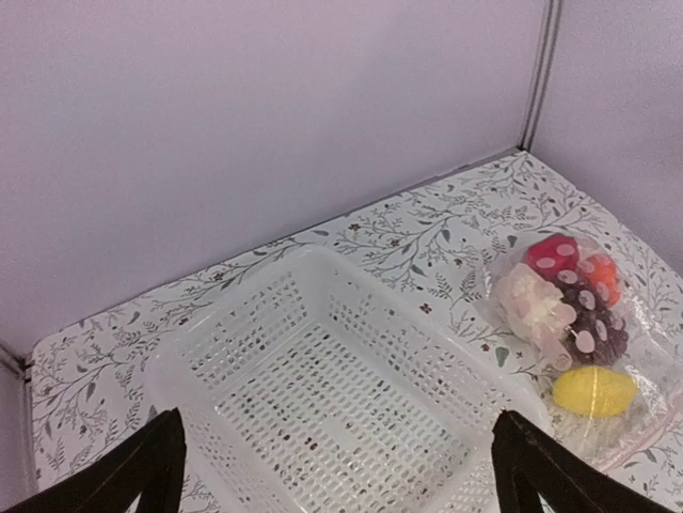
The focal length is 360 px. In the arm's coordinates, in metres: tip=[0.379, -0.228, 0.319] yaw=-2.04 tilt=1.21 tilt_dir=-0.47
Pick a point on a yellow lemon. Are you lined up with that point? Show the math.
Yellow lemon: pixel (587, 390)
Where the gripper would land if it went straight down: (344, 507)
Error right in the picture ≈ 0.289 m
Error up in the picture ≈ 0.089 m
Picture right, in the arm's axes = (cos(yaw), sin(yaw)) = (cos(-2.04), sin(-2.04)) = (-0.452, -0.892)
Picture up, in the arm's axes = (-sin(yaw), cos(yaw)) = (0.892, -0.452)
Move = error right × picture right + error up × picture up = 0.289 × (-0.452, -0.892) + 0.089 × (0.892, -0.452) = (-0.051, -0.298) m
New position = tip + move = (0.379, -0.228) + (-0.051, -0.298) = (0.328, -0.526) m
Distance to move = √((-0.051)² + (-0.298)²) = 0.302 m
Lined up (within 0.02 m)? 0.302 ≥ 0.02, so no
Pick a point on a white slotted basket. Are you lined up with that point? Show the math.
White slotted basket: pixel (323, 400)
Where the gripper would land if it went straight down: (344, 507)
Error right in the picture ≈ -0.023 m
Error up in the picture ≈ 0.130 m
Picture right, in the arm's axes = (cos(yaw), sin(yaw)) = (cos(-2.04), sin(-2.04)) = (-0.452, -0.892)
Picture up, in the arm's axes = (-sin(yaw), cos(yaw)) = (0.892, -0.452)
Move = error right × picture right + error up × picture up = -0.023 × (-0.452, -0.892) + 0.130 × (0.892, -0.452) = (0.126, -0.038) m
New position = tip + move = (0.379, -0.228) + (0.126, -0.038) = (0.505, -0.266) m
Distance to move = √(0.126² + (-0.038)²) = 0.132 m
Lined up (within 0.02 m)? 0.132 ≥ 0.02, so no
